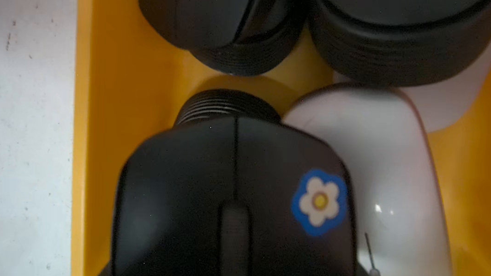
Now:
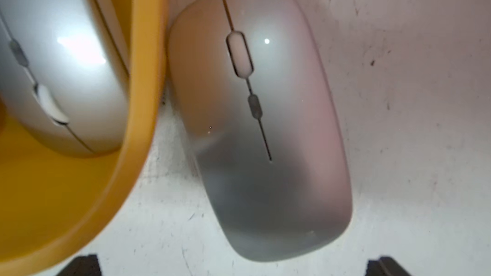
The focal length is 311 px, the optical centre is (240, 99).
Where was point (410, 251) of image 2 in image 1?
out of view
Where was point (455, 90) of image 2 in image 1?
out of view
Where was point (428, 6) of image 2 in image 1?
out of view
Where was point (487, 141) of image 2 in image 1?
out of view
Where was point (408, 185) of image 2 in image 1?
out of view
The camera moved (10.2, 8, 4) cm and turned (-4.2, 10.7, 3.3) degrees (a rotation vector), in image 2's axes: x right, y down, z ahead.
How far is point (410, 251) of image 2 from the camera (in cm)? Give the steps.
In image 1: out of view, so can't triangulate
Depth ≈ 15.2 cm
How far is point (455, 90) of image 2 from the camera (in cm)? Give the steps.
In image 1: out of view, so can't triangulate
Depth ≈ 13.7 cm
